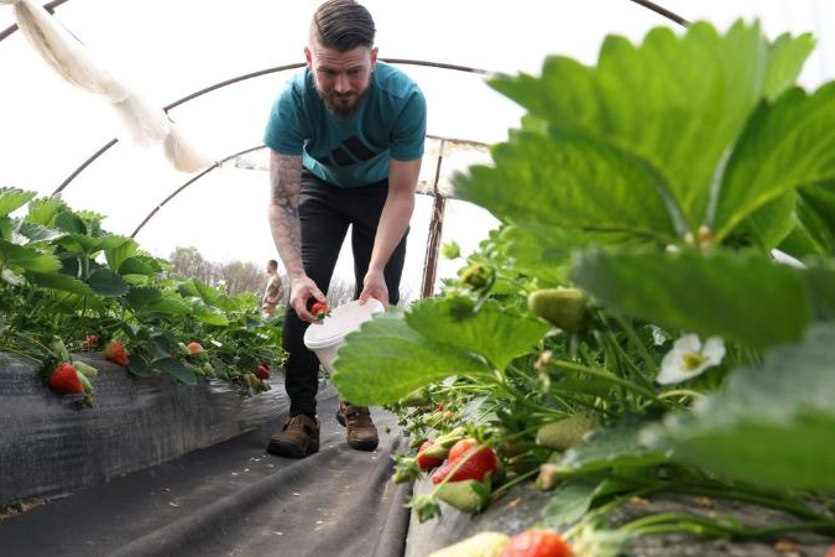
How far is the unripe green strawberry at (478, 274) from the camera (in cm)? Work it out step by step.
Opposite edges: (458, 275), (494, 275)
Physical size: about 2.8 cm
Apparent size = 494 - 458 = 36 px
Focal length: about 800 px
Depth = focal length * physical size / apparent size = 800 * 2.8 / 36 = 62.2 cm
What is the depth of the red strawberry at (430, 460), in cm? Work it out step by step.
Opposite edges: (421, 444), (433, 469)
Physical size: about 3.6 cm
Apparent size = sqrt((433 - 421)^2 + (469 - 444)^2) = 28 px
Depth = focal length * physical size / apparent size = 800 * 3.6 / 28 = 102.9 cm
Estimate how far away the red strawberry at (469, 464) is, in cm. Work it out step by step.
Opposite edges: (432, 475), (497, 469)
Physical size: about 6.5 cm
Apparent size = sqrt((497 - 432)^2 + (475 - 469)^2) = 65 px
Depth = focal length * physical size / apparent size = 800 * 6.5 / 65 = 80.0 cm
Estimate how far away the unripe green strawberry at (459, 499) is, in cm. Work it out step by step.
Opposite edges: (434, 491), (490, 499)
Physical size: about 5.3 cm
Apparent size = sqrt((490 - 434)^2 + (499 - 491)^2) = 57 px
Depth = focal length * physical size / apparent size = 800 * 5.3 / 57 = 74.4 cm
